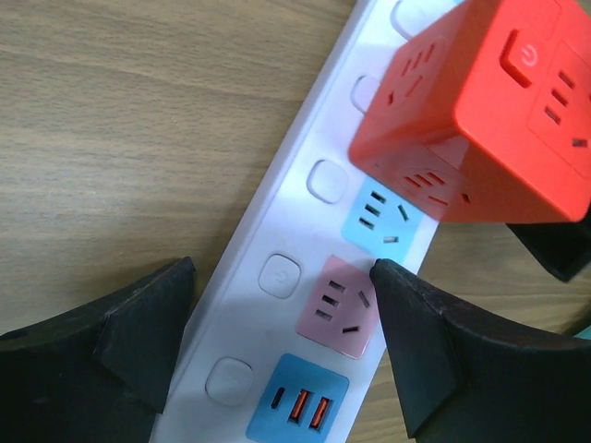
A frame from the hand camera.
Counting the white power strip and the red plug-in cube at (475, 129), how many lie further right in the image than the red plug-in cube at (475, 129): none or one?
none
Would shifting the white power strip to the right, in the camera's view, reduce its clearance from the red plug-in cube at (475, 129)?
yes
